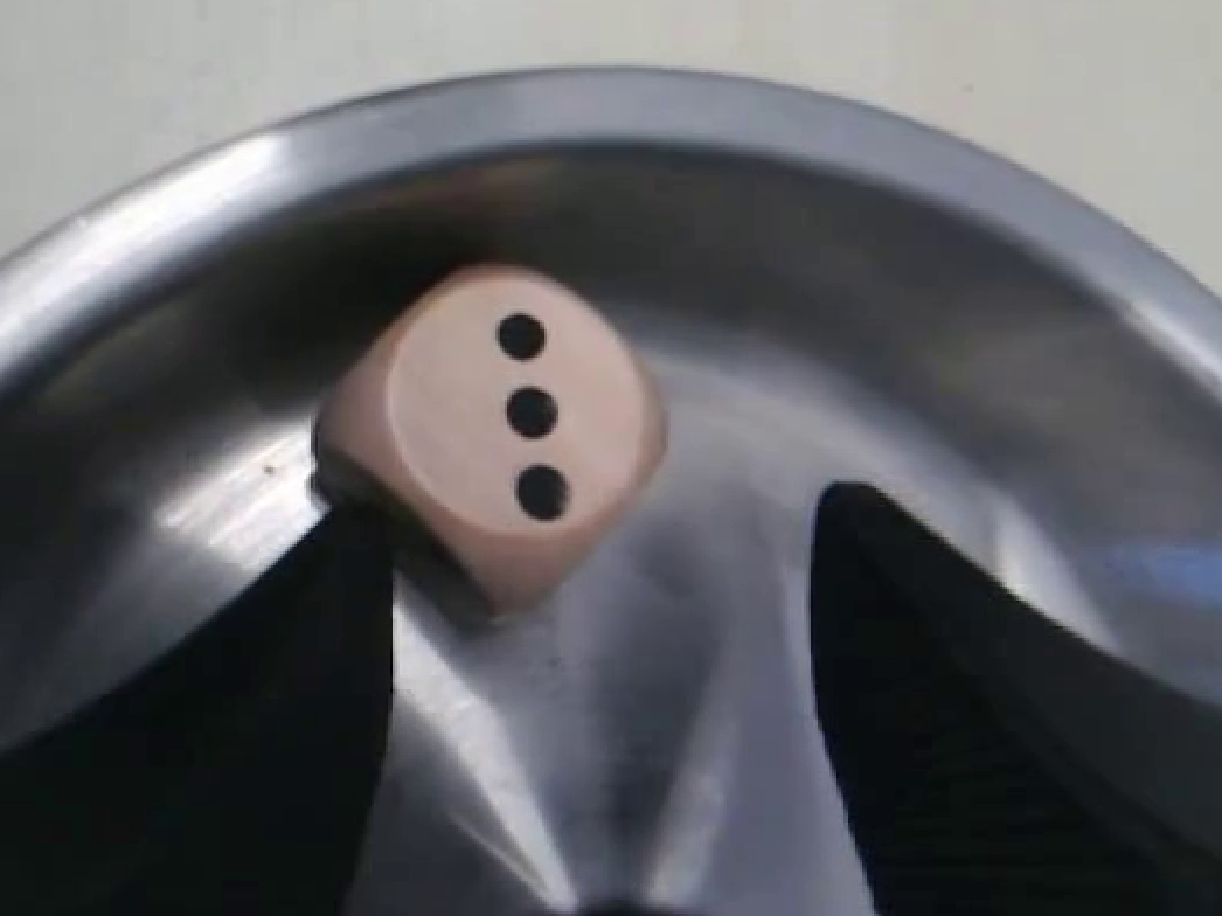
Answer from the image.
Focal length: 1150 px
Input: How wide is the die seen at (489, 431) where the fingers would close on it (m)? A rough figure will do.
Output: ~0.03 metres
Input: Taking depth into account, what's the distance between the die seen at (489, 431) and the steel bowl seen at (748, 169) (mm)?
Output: ~38 millimetres
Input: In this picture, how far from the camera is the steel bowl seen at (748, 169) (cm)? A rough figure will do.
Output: ~12 centimetres
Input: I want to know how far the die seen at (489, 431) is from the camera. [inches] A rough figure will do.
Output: ~5 inches
